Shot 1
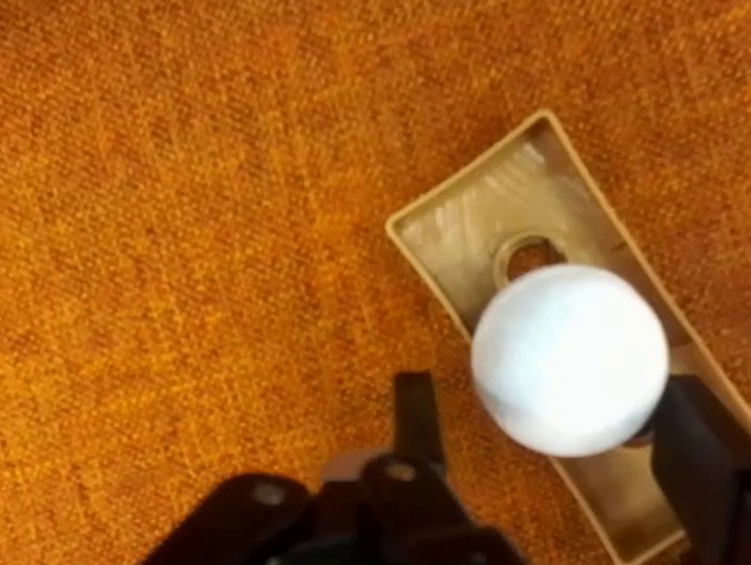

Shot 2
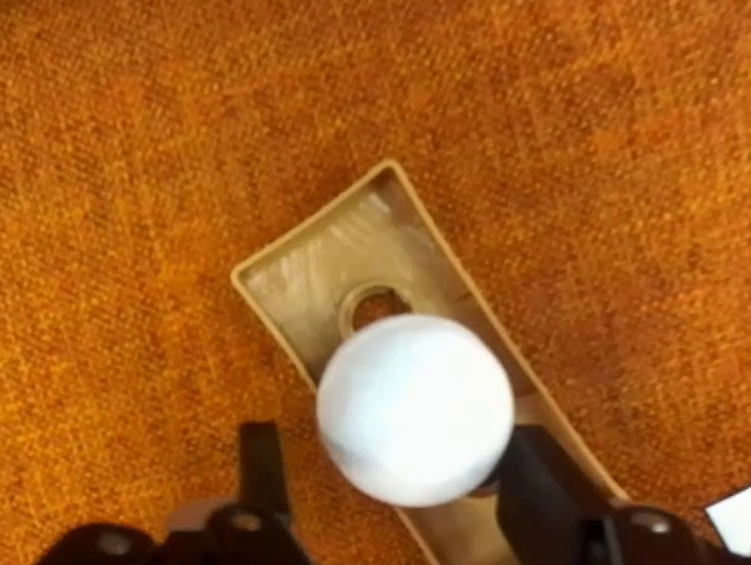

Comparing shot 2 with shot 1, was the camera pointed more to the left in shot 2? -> no
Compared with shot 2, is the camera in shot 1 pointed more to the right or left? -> left
